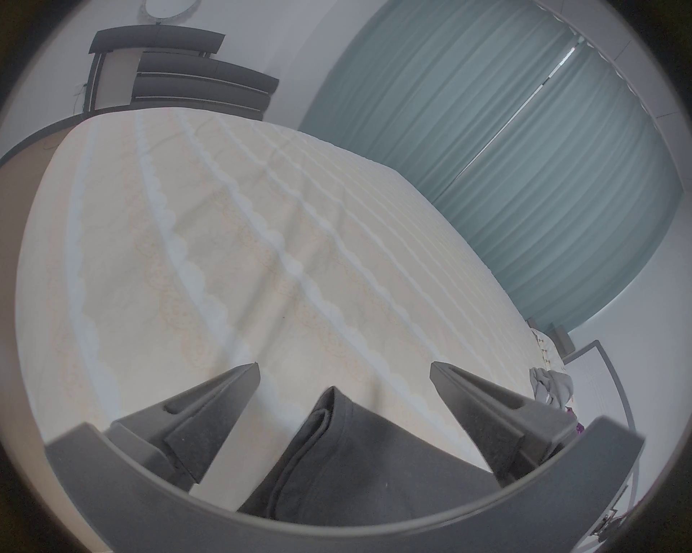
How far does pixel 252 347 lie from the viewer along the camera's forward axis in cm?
10.1

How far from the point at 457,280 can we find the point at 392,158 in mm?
1374

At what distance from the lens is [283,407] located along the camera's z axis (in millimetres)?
91

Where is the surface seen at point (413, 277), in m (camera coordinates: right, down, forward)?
(0.104, 0.001, 0.272)

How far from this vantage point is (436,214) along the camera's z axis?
2.884ft

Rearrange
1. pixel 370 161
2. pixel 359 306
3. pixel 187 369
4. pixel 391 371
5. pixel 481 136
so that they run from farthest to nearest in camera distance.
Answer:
pixel 481 136 > pixel 370 161 > pixel 359 306 > pixel 391 371 > pixel 187 369

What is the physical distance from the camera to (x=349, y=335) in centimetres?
14.8

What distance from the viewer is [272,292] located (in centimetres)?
13.0

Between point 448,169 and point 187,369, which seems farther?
point 448,169

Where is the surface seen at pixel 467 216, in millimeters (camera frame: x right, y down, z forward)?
(928, -455, 1231)

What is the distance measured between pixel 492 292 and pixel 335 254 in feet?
2.43

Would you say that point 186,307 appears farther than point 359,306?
No

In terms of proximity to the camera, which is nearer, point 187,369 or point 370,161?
point 187,369

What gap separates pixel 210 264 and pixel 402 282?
0.21 m

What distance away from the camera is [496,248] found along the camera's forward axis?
1.19 meters

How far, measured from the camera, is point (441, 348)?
0.678 ft

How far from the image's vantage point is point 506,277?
3.935 ft

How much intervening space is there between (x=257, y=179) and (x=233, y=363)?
8.14 inches

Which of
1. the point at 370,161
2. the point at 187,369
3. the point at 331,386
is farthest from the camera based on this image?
the point at 370,161

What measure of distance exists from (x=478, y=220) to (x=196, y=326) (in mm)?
1619

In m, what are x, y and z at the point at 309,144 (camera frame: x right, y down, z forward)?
(-0.093, -0.343, 0.419)

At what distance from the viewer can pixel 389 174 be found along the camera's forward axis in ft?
2.78

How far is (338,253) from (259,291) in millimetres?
99
